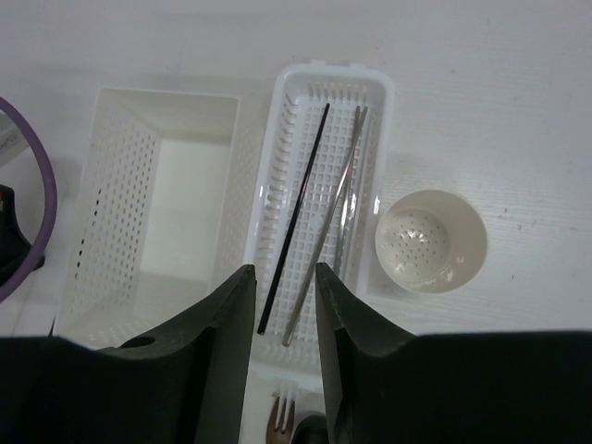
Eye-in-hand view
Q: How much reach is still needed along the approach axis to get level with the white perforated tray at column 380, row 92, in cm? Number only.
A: 21.1
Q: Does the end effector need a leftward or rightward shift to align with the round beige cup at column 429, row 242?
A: right
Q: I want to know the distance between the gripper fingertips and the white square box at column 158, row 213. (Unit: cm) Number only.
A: 26.3
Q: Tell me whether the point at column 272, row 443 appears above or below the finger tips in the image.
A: below
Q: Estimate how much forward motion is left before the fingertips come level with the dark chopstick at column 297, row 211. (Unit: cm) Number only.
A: 14.9
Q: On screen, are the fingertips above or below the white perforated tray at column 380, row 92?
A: below
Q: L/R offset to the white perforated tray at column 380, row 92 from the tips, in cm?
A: right 7.9
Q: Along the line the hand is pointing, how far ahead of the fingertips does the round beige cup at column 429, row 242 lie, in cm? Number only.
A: 11.7
